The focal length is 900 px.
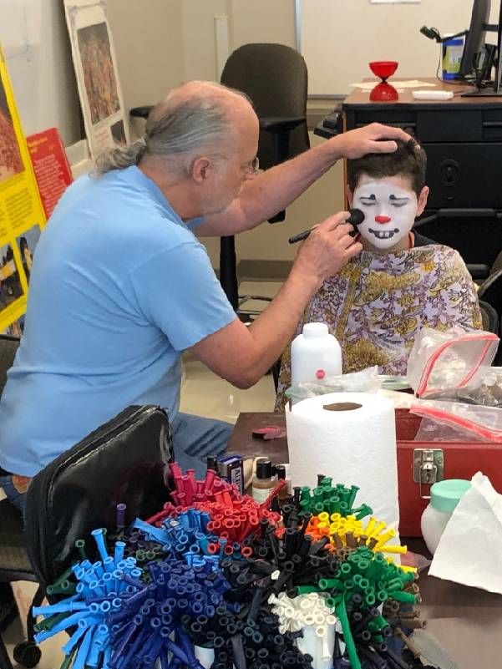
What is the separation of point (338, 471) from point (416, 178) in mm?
1157

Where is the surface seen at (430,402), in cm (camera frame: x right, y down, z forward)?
(27, 10, 134)

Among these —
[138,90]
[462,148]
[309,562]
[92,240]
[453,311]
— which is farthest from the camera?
[138,90]

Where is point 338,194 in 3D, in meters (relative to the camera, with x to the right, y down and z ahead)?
(0.46, -0.73, 4.68)

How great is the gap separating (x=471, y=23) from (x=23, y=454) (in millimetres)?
2464

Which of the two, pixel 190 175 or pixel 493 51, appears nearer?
pixel 190 175

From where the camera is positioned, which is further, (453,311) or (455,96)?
(455,96)

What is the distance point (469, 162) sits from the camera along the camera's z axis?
3.11m

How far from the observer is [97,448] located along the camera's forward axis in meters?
1.00

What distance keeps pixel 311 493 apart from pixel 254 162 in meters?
1.01

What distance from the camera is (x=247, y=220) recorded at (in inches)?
91.6

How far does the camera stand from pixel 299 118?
3.67 meters

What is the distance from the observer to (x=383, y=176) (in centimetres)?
203

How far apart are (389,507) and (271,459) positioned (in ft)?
1.09

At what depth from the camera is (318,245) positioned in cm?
186

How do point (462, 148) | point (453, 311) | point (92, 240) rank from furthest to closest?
point (462, 148)
point (453, 311)
point (92, 240)

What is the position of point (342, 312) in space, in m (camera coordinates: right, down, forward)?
(0.22, -0.05, 2.14)

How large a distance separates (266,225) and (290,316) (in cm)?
306

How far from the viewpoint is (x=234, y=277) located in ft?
13.0

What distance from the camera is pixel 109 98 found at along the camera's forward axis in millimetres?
3352

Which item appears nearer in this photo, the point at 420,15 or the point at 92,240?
the point at 92,240

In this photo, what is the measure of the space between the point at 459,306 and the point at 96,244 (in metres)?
0.89

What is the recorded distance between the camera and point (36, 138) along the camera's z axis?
2.69m
